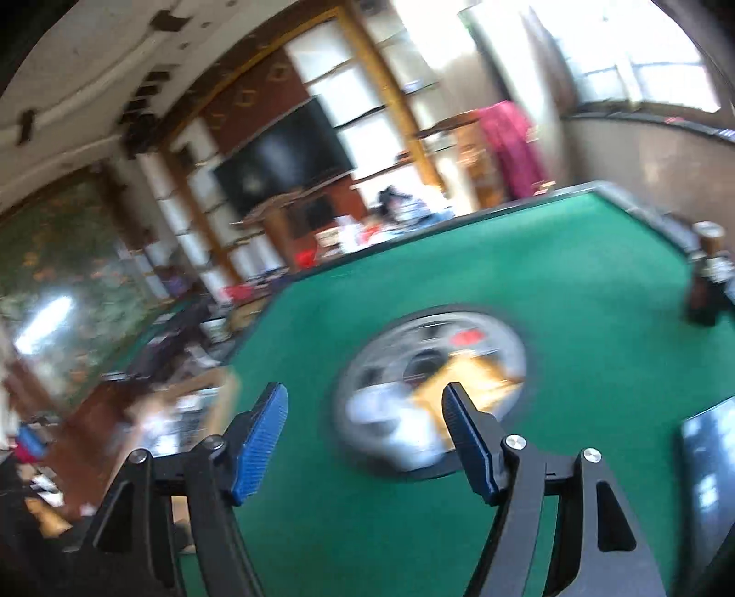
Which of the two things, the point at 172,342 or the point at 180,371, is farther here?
the point at 180,371

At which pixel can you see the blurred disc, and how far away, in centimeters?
(501, 340), 27.1 centimeters

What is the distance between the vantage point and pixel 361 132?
6.122 feet

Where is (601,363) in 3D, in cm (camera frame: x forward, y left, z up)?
(18.2, -21.0, -4.6)

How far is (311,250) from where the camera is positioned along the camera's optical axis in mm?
2457

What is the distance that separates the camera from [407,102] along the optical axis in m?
1.62

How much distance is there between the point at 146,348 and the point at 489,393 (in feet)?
5.77

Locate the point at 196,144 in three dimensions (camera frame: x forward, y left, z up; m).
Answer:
(2.080, 1.671, 1.663)

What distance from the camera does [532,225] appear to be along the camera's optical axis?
439 mm

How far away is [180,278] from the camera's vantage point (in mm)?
2996

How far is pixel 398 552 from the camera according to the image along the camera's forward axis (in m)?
0.14

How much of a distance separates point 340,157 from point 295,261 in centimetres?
119.5

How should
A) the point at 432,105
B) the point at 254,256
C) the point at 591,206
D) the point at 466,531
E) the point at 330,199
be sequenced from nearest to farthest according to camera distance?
the point at 466,531 < the point at 591,206 < the point at 432,105 < the point at 330,199 < the point at 254,256

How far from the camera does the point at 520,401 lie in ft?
0.67

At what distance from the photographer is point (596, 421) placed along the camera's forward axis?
149mm

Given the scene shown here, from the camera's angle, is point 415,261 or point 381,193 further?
point 381,193

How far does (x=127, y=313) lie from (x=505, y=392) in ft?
11.43

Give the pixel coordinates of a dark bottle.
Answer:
(705, 285)

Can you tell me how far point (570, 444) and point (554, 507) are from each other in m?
0.05
